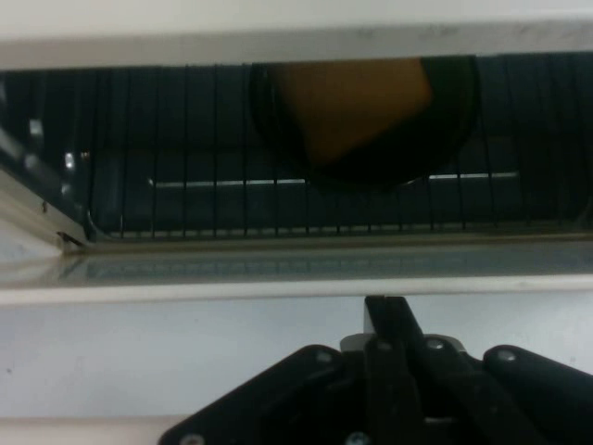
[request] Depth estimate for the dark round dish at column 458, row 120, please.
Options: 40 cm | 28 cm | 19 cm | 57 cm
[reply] 40 cm
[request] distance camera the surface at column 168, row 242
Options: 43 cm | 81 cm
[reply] 43 cm
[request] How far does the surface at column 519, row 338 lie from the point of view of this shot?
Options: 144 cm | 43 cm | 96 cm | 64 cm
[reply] 43 cm
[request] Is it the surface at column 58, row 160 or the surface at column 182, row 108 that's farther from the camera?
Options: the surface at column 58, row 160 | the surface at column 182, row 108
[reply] the surface at column 182, row 108
